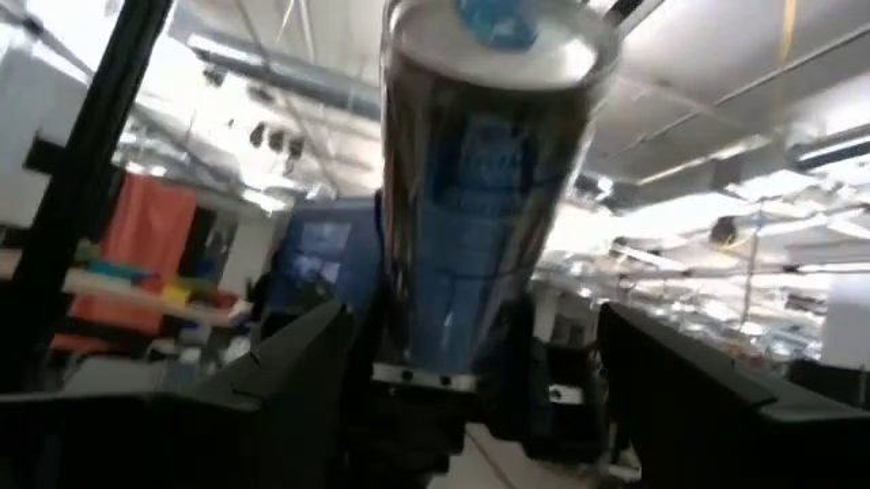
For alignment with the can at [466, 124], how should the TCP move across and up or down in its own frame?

5 mm left; 46 mm up

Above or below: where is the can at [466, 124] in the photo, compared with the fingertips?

above

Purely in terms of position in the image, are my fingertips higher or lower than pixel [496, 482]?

higher

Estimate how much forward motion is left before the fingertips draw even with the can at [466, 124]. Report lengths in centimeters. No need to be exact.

1 centimeter

